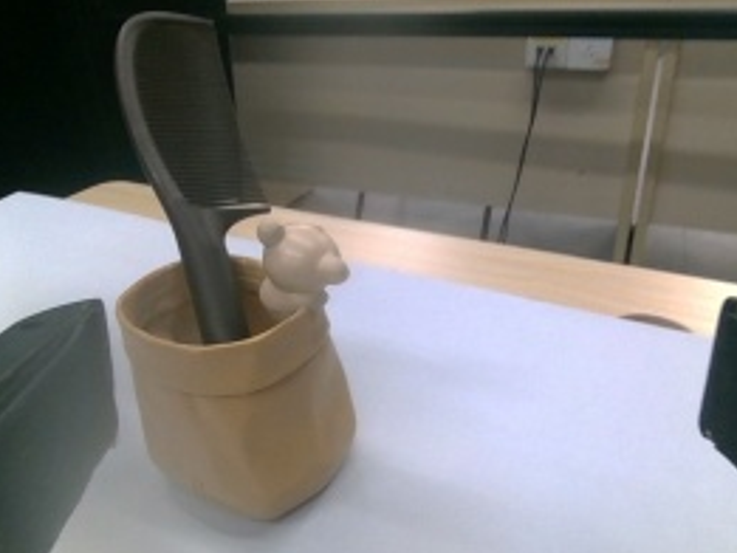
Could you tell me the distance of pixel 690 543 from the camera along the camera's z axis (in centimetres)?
21.0

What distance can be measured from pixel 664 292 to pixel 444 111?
1.169 meters

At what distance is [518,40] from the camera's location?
133.6 cm

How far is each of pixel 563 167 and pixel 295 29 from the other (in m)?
0.673

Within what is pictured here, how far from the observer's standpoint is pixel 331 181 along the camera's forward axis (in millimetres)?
1743

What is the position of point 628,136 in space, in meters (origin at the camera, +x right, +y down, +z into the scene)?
(0.555, -0.300, 1.327)

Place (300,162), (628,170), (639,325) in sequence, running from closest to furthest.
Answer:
(639,325) < (628,170) < (300,162)

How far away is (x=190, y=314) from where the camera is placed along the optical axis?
25.5 cm

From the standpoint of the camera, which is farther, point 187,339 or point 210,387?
point 187,339

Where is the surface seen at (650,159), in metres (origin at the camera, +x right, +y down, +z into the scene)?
(0.605, -0.252, 1.331)

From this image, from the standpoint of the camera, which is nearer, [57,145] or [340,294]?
[340,294]

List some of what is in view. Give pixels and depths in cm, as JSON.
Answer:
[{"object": "dark comb", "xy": [184, 153], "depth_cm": 25.5}]

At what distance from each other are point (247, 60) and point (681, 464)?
165.2 centimetres

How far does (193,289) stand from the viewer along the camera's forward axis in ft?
0.767

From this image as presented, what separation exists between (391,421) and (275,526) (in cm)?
7.0

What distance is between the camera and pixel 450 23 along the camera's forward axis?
1009 mm

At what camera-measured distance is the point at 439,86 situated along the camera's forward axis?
4.808 feet

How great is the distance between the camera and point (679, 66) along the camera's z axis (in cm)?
122.5
